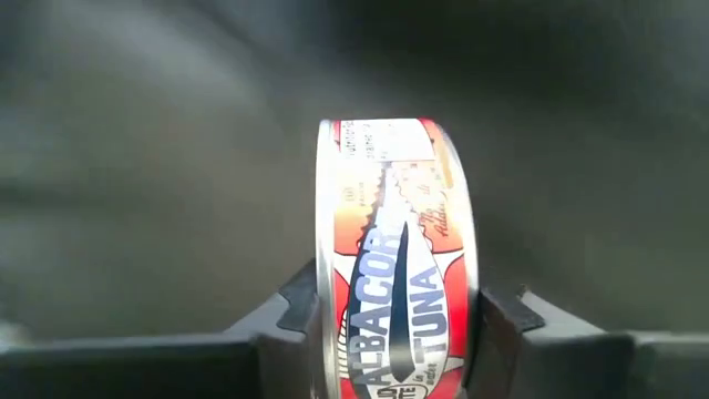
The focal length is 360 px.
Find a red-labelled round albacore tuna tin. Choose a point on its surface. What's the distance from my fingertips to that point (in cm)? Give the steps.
Where the fingertips would meet: pixel (395, 260), depth ≈ 10.9 cm
Red-labelled round albacore tuna tin: pixel (394, 233), depth ≈ 8.0 cm
Forward = object depth - fingertip depth = 8.0 - 10.9 = -2.9 cm
Right of the fingertips ≈ -0.3 cm
Down from the fingertips ≈ -1.1 cm
Total distance = sqrt(forward^2 + right^2 + down^2) = sqrt((-2.9)^2 + (-0.3)^2 + (-1.1)^2) = 3.1 cm
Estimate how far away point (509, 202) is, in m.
0.26
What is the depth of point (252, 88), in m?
0.32
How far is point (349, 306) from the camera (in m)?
0.08
